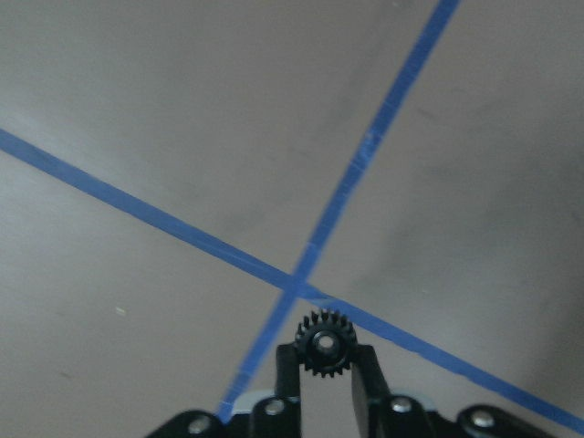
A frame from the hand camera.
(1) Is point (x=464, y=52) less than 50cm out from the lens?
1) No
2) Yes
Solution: 2
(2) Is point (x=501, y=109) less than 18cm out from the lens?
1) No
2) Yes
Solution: 1
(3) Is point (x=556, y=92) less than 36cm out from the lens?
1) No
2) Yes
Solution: 2
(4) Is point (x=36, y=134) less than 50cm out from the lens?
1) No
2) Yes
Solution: 2
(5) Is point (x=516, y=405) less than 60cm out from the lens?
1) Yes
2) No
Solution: 1
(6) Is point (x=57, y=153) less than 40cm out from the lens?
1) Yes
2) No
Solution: 1
